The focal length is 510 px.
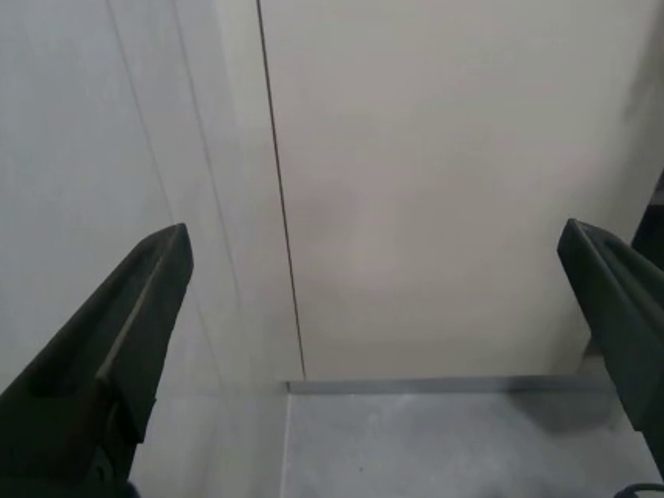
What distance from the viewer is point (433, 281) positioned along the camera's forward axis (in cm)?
61.9

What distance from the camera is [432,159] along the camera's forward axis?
511 millimetres

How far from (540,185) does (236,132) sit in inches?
12.54

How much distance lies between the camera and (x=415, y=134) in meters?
0.49

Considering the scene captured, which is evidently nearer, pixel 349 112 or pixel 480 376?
pixel 349 112

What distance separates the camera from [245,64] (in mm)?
456

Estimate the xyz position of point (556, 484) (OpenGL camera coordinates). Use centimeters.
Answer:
(32.2, -33.8, -69.9)

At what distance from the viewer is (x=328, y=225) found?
1.850ft

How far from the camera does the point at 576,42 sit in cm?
43.4

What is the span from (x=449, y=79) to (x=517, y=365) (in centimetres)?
44.7

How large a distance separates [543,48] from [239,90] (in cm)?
27.5

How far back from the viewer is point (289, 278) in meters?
0.62

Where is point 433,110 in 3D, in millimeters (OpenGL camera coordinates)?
(97, 131, -478)

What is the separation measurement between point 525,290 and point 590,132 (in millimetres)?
219

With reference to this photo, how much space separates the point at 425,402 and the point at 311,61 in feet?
1.81

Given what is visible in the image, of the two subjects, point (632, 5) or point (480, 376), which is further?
point (480, 376)

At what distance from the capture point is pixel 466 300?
2.099 ft

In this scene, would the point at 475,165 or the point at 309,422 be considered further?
the point at 309,422

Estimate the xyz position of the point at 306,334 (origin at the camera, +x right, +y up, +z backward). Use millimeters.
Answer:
(-34, -116, -682)

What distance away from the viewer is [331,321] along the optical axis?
664mm

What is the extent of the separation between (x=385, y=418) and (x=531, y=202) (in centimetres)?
40.6
